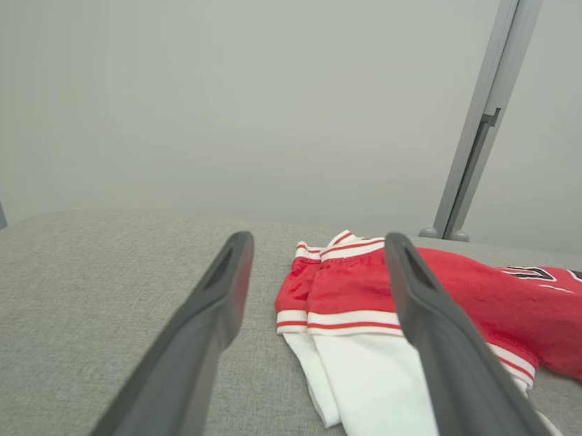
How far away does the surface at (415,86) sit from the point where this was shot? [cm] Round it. ~60 centimetres
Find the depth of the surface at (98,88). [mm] ~672 millimetres
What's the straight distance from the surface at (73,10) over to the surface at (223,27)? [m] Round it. ~0.26 metres
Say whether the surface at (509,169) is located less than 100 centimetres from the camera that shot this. yes
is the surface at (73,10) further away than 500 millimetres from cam yes
